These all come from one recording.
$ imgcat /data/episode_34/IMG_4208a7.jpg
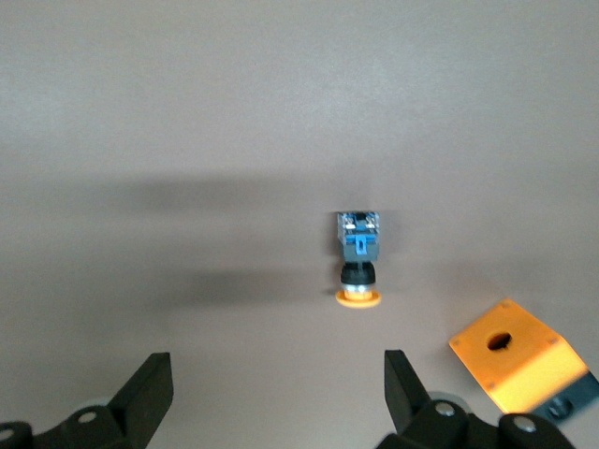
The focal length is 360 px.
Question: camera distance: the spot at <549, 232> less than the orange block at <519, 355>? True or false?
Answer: false

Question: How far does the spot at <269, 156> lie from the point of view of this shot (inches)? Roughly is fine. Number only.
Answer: 12

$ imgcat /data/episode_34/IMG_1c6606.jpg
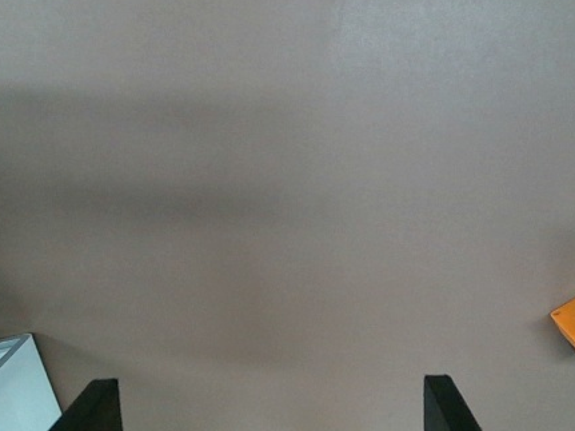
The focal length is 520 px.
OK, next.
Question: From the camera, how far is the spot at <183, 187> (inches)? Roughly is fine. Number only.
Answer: 21

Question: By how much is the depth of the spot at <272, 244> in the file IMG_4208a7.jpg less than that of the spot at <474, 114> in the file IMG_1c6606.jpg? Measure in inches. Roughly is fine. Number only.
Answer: 7

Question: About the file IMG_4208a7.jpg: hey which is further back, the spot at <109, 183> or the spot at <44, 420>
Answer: spot at <44, 420>

